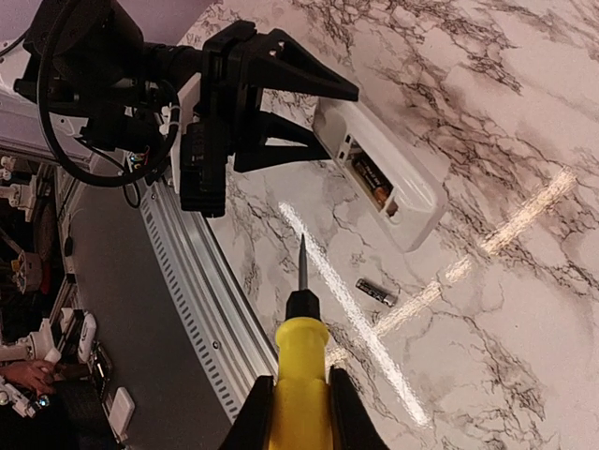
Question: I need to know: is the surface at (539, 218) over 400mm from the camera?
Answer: Nope.

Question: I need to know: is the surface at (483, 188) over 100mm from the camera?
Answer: Yep.

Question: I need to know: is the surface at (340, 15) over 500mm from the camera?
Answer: Nope.

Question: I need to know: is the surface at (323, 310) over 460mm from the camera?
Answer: Nope.

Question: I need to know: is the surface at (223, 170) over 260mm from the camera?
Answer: Nope.

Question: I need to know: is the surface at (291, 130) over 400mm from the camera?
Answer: Nope.

